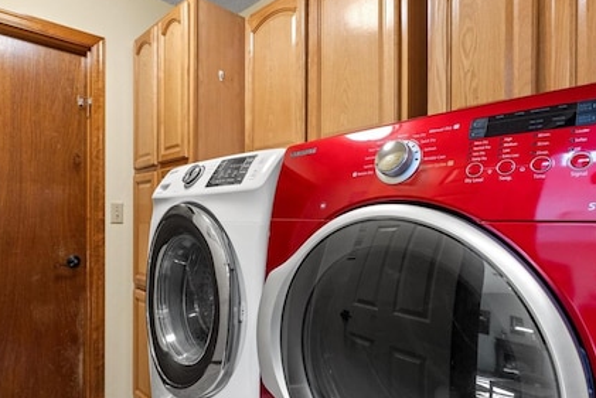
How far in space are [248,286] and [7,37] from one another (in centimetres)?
169

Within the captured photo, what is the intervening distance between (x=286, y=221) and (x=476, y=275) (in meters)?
0.39

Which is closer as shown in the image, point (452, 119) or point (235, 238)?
point (452, 119)

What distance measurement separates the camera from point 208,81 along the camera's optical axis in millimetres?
1706

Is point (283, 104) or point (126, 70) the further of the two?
point (126, 70)

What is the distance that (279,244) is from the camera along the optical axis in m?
0.86

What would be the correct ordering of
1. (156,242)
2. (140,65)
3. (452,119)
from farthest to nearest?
(140,65) > (156,242) > (452,119)

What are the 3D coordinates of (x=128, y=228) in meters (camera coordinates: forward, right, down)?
(1.96, -0.93, 0.17)

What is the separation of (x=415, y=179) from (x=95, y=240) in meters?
1.69

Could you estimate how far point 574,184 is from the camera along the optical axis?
559 millimetres

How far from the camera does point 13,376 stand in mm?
1563

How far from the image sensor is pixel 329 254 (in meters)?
0.77

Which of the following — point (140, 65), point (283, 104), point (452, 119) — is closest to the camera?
point (452, 119)

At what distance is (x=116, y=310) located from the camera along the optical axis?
1883 millimetres

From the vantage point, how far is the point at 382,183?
715mm

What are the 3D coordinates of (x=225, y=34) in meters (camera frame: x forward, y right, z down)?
(1.80, -0.35, -0.76)

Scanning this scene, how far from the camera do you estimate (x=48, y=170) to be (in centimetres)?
172

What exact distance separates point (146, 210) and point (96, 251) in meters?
0.33

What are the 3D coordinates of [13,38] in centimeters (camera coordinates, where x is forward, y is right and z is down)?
(165, -131, -73)

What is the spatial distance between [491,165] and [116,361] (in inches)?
78.9

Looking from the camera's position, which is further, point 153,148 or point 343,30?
point 153,148

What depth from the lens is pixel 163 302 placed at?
1.26 meters

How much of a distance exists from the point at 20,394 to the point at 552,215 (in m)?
2.13
